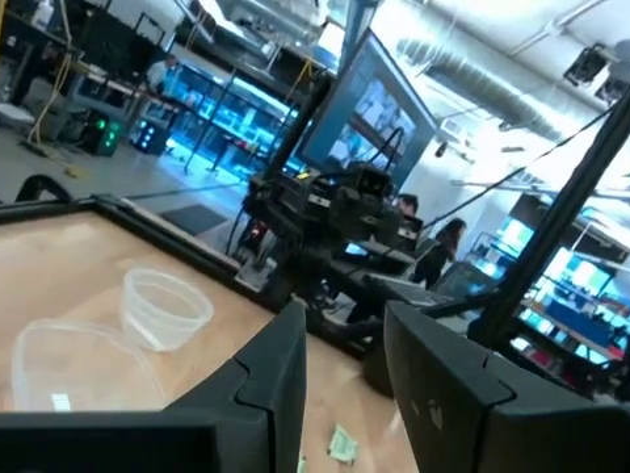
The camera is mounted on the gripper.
Operator: How far into the scene is pixel 474,79, counting from the camera in m? No need to be exact.
Robot: 4.1 m
Operator: How far into the scene is pixel 112,80, counting from the camera in m? No need to be exact.
Robot: 4.7 m
Operator: How far into the scene is pixel 91,157, counting from the camera in m? No need to be exact.
Robot: 4.5 m
